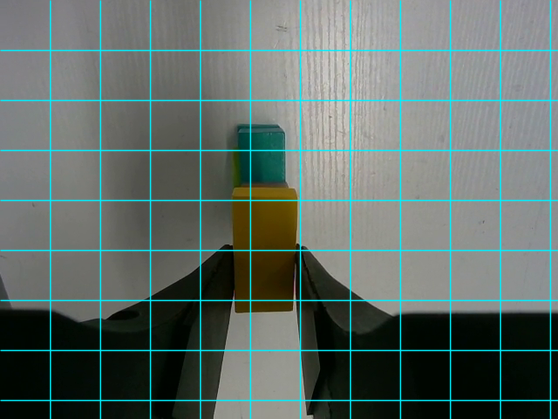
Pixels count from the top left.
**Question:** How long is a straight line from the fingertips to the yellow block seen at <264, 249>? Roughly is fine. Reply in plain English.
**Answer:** Distance from the fingertips to the yellow block seen at <264, 249>: 7 millimetres.

